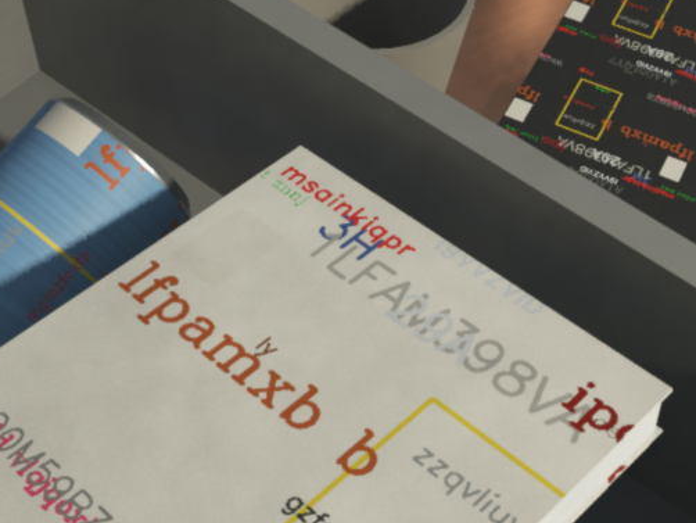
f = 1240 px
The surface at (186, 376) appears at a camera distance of 352mm.
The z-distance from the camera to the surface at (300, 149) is 417mm.
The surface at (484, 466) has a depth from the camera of 326mm.
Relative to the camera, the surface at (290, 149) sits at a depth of 467mm.
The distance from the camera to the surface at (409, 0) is 532mm.
